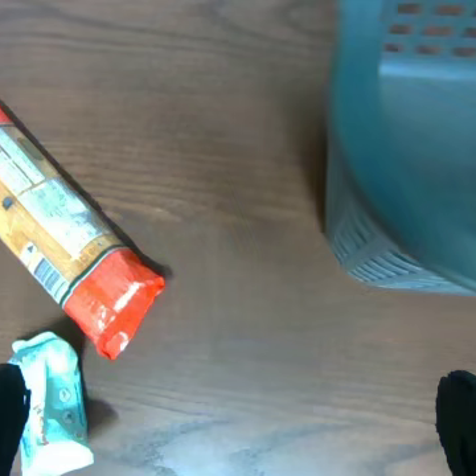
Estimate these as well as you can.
Suppose the teal pack was the goal and the gripper had been traveling to the left as the camera sees it. Has it stopped short or overshot?
A) overshot
B) stopped short
B)
Which of the teal pack or the red-ended packet seen at x=94, y=277 survives longer if the picture is cropped upward from its bottom?
A) the red-ended packet
B) the teal pack
A)
